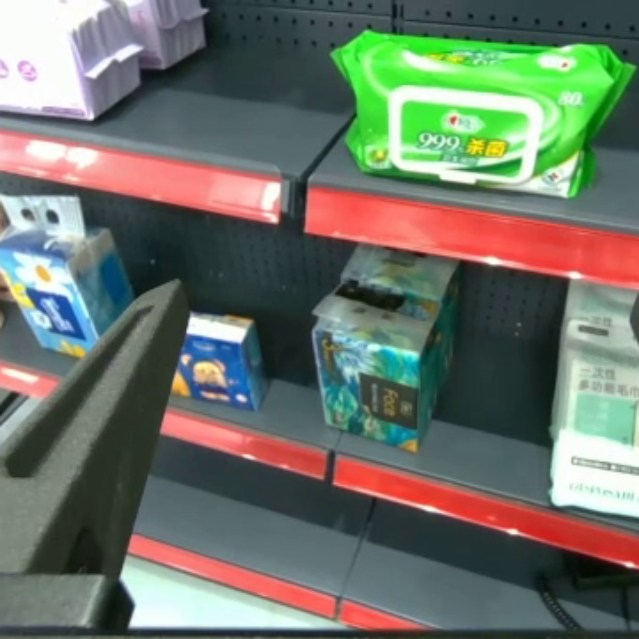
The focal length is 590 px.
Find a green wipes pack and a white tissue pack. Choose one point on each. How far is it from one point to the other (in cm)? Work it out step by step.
Green wipes pack: at (480, 112), depth ~ 42.9 cm
White tissue pack: at (25, 55), depth ~ 52.6 cm
Gap across the image ~ 40.2 cm
Depth gap = 52.6 - 42.9 = 9.7 cm
Total distance = sqrt(gap across the image**2 + depth gap**2) = sqrt(40.2**2 + 9.7**2) = 41.4 cm
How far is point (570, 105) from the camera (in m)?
0.416
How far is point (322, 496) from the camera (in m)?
1.091
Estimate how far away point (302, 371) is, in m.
0.857
